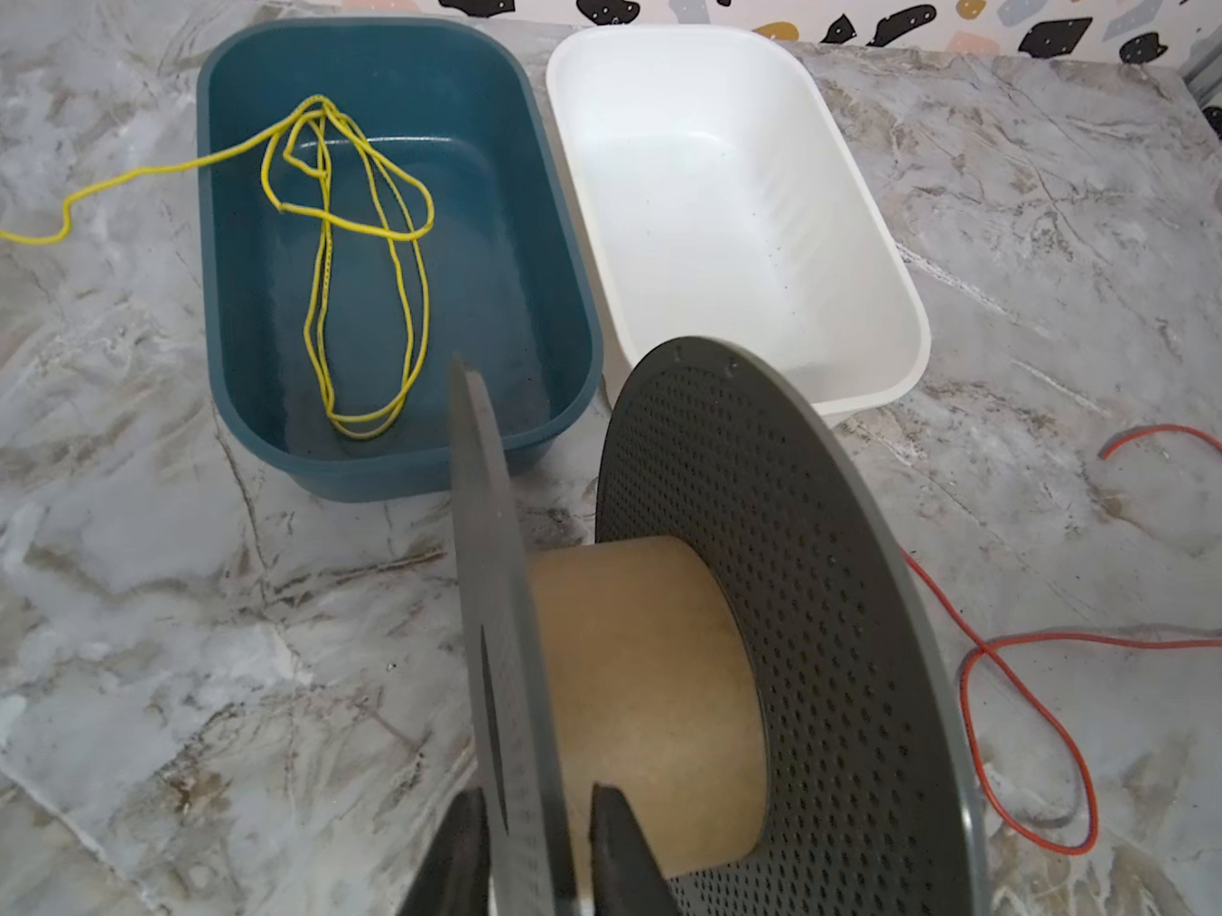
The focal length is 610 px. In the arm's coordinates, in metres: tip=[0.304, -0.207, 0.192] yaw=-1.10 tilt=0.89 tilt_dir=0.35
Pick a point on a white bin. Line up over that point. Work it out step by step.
White bin: at (718, 195)
Spot straight below the gripper: (537, 837)
Error right in the image ~ 0.150 m
Error up in the image ~ 0.333 m
Image right, in the arm's axes = (cos(yaw), sin(yaw)) = (cos(-1.10), sin(-1.10)) = (0.454, -0.891)
Image up, in the arm's axes = (-sin(yaw), cos(yaw)) = (0.891, 0.454)
Move = error right * image right + error up * image up = 0.150 * (0.454, -0.891) + 0.333 * (0.891, 0.454) = (0.365, 0.018) m
Target = tip + move = (0.304, -0.207) + (0.365, 0.018) = (0.669, -0.189) m
Length of the move = sqrt(0.365**2 + 0.018**2) = 0.365 m
Lined up to begin with (within 0.02 m)? 0.365 >= 0.02, so no
